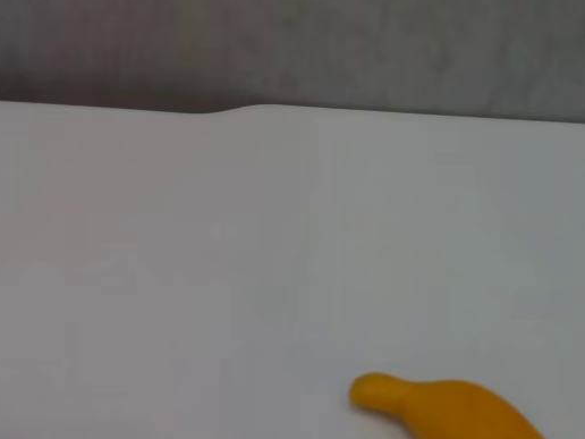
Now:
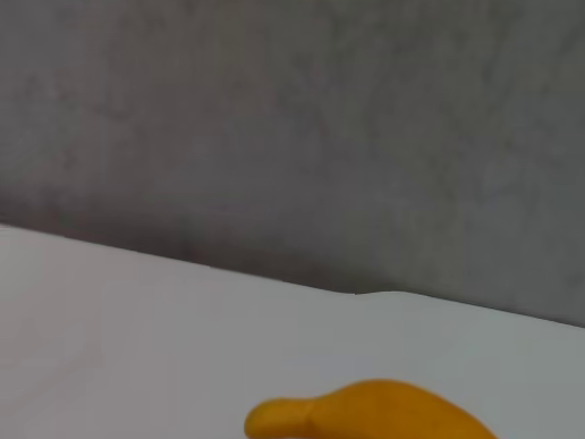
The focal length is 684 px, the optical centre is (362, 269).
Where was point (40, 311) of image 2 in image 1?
out of view
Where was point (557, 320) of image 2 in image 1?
[431, 112]
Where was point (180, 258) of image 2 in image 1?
[17, 97]
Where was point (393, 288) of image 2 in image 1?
[256, 101]
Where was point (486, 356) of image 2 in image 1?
[354, 157]
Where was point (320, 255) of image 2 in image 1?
[168, 74]
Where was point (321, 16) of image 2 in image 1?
out of view
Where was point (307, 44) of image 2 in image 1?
out of view
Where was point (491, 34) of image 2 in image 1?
out of view
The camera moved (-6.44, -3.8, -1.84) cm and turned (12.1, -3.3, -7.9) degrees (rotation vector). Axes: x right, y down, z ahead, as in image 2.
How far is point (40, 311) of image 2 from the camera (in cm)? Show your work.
Match in image 1: out of view, so can't triangulate
Depth ≈ 44.7 cm
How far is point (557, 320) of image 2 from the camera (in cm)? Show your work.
Match in image 1: (431, 112)
Lens distortion: small
Without the rotation = (431, 112) rotated by (-12.1, 3.3, 7.9) degrees = (480, 271)
Parallax in x = 480 - 557 = -77 px
Pixels from centre = 480 - 362 = 118 px
Depth = (focal length · move right - pixels from centre · move ahead) / parallax = (684 · (-6.44) - 118 · (-1.84)) / (-77) = (-4404.96 - (-217.12)) / (-77) = -4187.84 / (-77) = 54.4 cm
